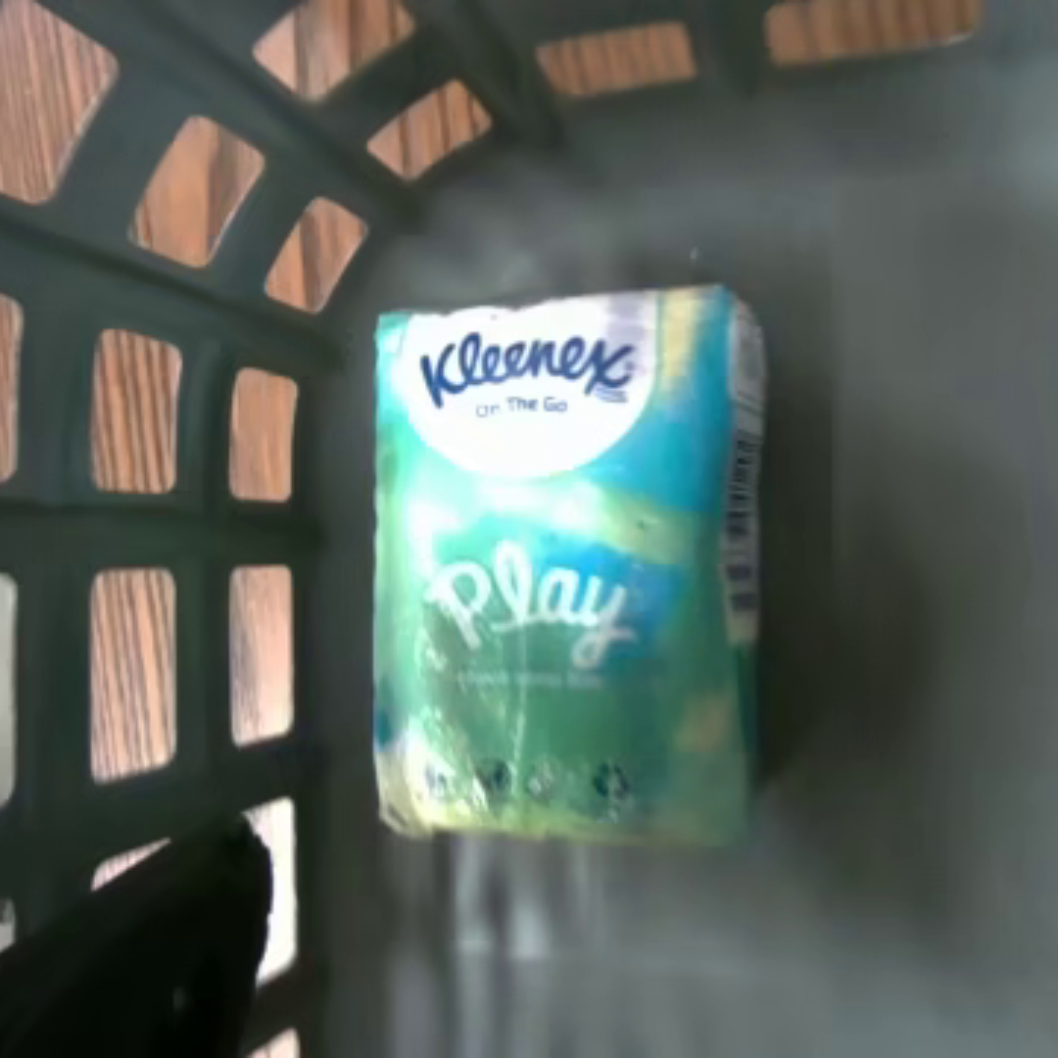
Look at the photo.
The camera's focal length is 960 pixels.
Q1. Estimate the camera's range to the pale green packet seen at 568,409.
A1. 5.0 inches

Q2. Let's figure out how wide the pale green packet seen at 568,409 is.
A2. 2.1 inches

